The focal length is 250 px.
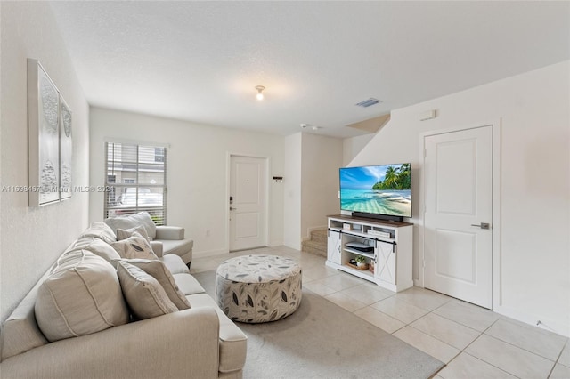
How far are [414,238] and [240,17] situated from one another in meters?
3.25

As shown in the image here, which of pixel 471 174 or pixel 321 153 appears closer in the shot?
pixel 471 174

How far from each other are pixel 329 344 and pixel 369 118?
136 inches

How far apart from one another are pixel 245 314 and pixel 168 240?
198 cm

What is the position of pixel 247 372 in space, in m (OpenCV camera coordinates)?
(-0.27, 1.29, 1.75)

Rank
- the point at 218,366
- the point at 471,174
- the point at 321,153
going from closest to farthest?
the point at 218,366 < the point at 471,174 < the point at 321,153

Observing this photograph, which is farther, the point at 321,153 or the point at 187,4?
the point at 321,153

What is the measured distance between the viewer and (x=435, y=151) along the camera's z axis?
3.18m

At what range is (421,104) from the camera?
3352 millimetres

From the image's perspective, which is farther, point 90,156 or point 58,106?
point 90,156

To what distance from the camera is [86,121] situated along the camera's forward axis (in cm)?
333

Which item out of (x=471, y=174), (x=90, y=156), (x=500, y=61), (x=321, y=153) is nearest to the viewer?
(x=500, y=61)

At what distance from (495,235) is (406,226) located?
90 cm

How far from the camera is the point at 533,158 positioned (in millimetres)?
2449

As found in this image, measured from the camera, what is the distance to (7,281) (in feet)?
3.47

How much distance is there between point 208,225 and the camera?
469 centimetres

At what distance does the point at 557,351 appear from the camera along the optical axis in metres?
2.01

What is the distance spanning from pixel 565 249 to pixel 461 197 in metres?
0.94

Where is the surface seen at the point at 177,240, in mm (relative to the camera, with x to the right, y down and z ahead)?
(-1602, 764, 3725)

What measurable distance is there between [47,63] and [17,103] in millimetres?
673

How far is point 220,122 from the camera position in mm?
4469

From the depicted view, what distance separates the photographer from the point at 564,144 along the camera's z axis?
2281 mm

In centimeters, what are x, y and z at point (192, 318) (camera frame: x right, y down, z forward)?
(-47, 66, 128)
